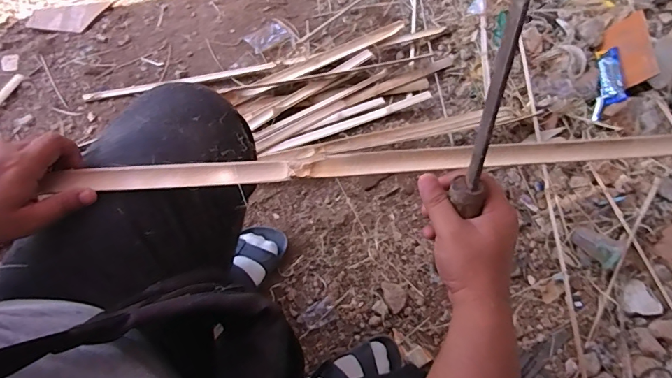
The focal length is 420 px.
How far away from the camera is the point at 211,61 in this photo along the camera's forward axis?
1.043 m

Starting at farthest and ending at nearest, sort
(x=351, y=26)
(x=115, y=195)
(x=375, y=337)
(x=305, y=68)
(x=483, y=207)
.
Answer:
(x=351, y=26), (x=305, y=68), (x=375, y=337), (x=115, y=195), (x=483, y=207)

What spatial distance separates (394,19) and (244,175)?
86.0cm

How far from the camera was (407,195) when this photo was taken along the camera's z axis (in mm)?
926

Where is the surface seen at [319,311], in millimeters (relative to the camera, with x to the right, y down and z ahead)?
(-32, 235, 796)

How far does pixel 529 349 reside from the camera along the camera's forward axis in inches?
31.52

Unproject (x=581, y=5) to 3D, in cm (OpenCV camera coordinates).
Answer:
(66.3, -49.6, 115.2)

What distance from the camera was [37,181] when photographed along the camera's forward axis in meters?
0.413

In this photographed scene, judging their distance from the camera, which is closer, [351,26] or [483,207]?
[483,207]

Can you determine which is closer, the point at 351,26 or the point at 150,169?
the point at 150,169

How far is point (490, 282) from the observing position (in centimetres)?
34.8

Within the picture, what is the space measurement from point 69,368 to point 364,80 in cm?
86.6

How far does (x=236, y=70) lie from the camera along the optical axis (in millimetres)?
1015

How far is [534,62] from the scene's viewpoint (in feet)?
3.389

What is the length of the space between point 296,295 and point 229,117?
439 mm

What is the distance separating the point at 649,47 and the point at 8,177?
1.221 metres

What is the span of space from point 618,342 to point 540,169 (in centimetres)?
38.6

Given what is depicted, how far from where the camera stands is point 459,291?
0.362m

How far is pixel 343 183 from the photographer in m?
0.925

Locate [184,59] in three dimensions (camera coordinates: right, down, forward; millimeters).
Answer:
(-371, -318, 1042)

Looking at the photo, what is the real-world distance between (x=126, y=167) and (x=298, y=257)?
453 millimetres

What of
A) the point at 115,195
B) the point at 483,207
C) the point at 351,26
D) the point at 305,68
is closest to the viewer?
the point at 483,207

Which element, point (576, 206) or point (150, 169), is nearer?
point (150, 169)
